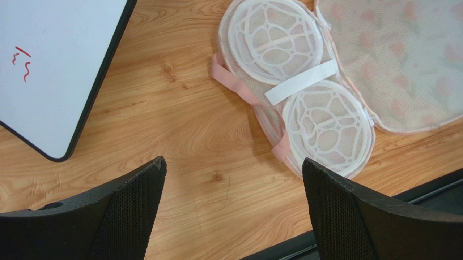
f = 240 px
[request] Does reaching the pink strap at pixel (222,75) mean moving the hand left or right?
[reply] left
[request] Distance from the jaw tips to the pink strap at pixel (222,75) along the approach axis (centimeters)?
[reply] 20.7
